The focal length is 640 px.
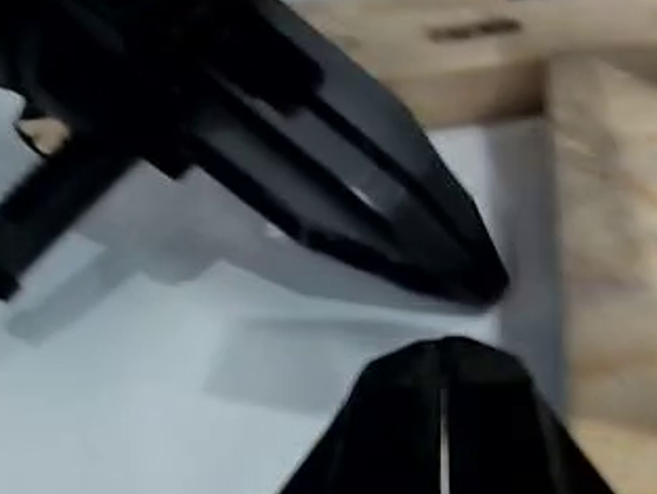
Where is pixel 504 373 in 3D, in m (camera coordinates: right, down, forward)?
(0.024, 0.017, 0.083)

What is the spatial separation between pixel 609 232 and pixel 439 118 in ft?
0.28

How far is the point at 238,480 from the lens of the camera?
11.8 cm

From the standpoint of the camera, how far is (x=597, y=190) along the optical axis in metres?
0.13

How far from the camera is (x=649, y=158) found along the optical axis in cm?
12.9

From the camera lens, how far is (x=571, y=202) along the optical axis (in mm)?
125

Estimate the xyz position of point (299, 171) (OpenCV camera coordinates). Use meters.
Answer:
(-0.005, -0.014, 0.129)

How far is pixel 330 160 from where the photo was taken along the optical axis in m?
0.13

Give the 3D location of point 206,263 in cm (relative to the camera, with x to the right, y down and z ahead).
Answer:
(-3.0, 0.5, 16.8)

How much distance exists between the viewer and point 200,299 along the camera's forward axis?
158mm

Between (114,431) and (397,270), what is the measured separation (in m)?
0.07

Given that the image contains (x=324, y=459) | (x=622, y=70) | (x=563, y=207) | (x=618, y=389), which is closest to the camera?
(x=324, y=459)

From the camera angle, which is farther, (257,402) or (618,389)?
(257,402)

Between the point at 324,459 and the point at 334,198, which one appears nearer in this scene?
the point at 324,459

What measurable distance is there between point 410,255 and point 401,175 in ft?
0.05

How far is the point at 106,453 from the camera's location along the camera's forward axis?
129mm

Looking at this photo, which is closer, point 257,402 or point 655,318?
point 655,318

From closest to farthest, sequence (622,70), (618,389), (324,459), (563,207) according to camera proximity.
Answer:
(324,459)
(618,389)
(563,207)
(622,70)

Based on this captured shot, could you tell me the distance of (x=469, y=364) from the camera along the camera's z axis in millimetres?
86

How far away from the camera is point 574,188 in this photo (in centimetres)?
12.8

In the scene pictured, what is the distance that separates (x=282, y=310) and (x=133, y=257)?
0.05 meters

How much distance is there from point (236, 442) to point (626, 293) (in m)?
0.08

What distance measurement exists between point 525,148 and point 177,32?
0.10m
